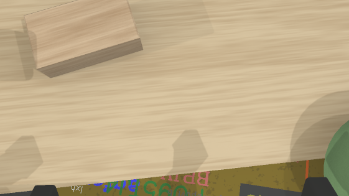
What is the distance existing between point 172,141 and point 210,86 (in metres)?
0.051

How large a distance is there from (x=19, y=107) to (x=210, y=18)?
0.165 m

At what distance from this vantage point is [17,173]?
211 millimetres

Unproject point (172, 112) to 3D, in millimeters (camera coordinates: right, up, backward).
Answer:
(-1, -11, -221)

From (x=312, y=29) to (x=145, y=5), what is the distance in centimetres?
13.6

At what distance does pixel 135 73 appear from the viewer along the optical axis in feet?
0.742

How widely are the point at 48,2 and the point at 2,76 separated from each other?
69 millimetres

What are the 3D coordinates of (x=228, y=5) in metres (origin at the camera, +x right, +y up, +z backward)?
(0.045, 0.076, -0.238)

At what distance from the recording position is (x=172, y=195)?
0.210m

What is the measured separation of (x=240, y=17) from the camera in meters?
0.236

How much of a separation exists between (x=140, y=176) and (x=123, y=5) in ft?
0.408

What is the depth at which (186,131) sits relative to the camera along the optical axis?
0.218 metres

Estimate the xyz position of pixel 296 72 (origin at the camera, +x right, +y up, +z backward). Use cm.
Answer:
(9.6, 2.0, -22.8)

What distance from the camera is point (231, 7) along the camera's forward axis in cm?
23.8

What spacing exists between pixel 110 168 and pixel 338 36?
20.7 centimetres

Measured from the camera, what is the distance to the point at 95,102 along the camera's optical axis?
0.221m

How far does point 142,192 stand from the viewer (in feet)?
0.689

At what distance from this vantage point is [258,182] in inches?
8.35
